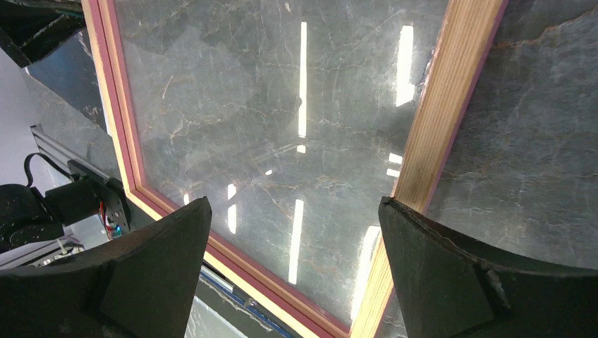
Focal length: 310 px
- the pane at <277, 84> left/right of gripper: left
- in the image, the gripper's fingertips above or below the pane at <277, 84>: below
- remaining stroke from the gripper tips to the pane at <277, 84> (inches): 3.5
